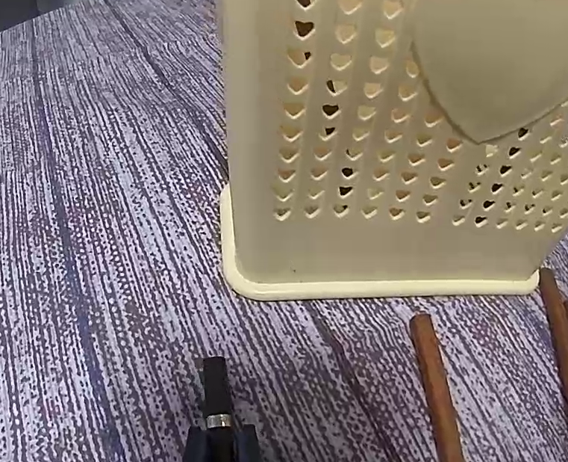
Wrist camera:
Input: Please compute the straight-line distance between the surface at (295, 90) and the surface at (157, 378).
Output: About 3.7in.
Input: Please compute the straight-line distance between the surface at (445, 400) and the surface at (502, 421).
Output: About 1.0in.
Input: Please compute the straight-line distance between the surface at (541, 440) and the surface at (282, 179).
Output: About 4.8in.
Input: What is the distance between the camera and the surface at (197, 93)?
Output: About 10.1in.
